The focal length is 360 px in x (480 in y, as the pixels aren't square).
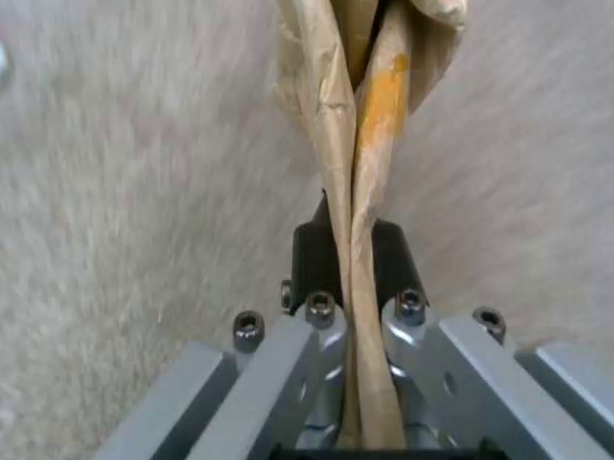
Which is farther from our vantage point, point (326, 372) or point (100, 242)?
point (100, 242)

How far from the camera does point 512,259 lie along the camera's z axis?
0.569 ft

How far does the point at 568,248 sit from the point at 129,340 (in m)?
0.212

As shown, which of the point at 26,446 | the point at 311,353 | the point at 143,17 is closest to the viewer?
the point at 311,353

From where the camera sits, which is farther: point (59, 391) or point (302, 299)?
point (59, 391)

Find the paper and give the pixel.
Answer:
(357,99)

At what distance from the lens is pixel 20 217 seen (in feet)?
0.561

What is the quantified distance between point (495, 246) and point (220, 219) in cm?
13.5

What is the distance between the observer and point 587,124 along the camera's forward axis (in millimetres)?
185

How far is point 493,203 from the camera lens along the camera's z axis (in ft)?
0.584

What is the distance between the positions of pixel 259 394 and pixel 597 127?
210 mm

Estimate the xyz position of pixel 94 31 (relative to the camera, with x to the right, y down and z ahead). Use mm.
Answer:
(-113, -79, 187)

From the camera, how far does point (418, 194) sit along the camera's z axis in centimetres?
17.8

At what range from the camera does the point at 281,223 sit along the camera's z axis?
0.174 meters

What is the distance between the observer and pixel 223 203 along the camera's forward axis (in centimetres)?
17.5

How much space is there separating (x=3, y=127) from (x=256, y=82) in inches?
5.03

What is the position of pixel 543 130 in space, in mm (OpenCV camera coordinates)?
(124, -39, 184)

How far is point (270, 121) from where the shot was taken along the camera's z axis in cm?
18.2
